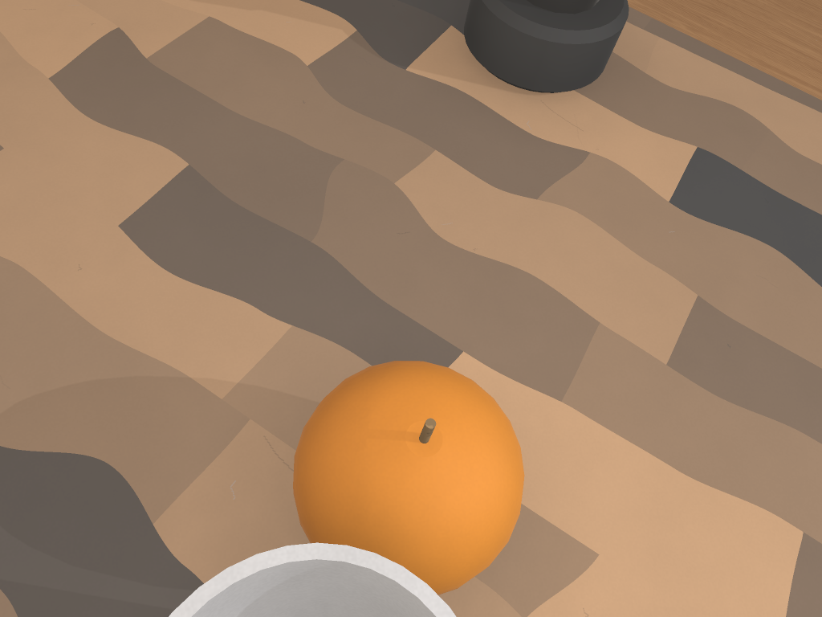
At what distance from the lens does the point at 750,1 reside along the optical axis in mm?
1980

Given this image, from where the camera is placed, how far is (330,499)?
15.8 cm

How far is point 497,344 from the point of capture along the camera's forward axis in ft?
0.798

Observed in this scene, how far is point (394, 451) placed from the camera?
15.7 centimetres

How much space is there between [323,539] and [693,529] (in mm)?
128

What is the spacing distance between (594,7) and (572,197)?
9.1 cm

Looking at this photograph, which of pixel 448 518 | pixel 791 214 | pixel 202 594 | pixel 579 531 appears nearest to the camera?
pixel 202 594

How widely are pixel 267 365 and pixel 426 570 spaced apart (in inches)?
3.84

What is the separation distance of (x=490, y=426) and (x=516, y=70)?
200 mm

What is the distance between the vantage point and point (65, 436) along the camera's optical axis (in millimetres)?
205

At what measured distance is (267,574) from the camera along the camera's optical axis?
0.125 meters

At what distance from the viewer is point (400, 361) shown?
0.181 metres

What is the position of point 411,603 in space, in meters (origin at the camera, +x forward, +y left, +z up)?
(0.127, 0.000, -0.057)

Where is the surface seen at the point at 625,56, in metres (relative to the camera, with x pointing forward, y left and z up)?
(0.342, -0.112, 0.131)

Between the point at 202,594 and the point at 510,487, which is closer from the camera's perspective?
the point at 202,594

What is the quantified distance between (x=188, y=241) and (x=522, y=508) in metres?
0.155

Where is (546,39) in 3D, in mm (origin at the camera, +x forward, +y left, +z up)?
(290, -60, 119)

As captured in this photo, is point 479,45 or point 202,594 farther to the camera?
point 479,45

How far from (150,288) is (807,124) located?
0.322m

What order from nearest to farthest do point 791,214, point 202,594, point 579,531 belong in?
point 202,594, point 579,531, point 791,214

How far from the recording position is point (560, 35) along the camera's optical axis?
289 mm

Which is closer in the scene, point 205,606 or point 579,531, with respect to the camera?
point 205,606

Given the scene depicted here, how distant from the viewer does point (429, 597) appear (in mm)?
123
